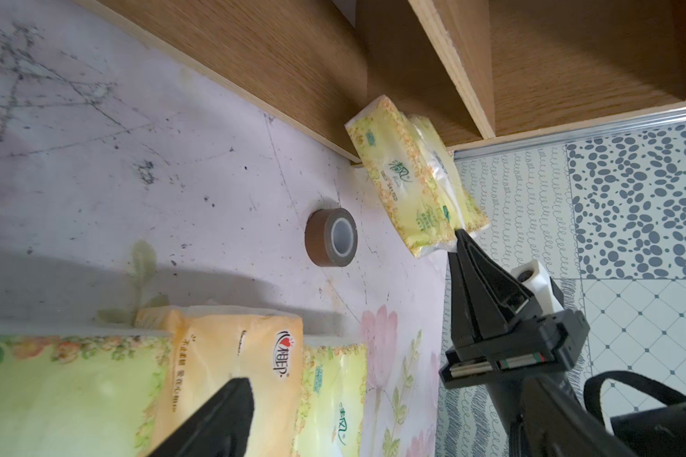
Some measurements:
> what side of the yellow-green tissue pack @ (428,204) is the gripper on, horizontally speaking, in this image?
Left
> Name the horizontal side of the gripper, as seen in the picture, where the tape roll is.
Left
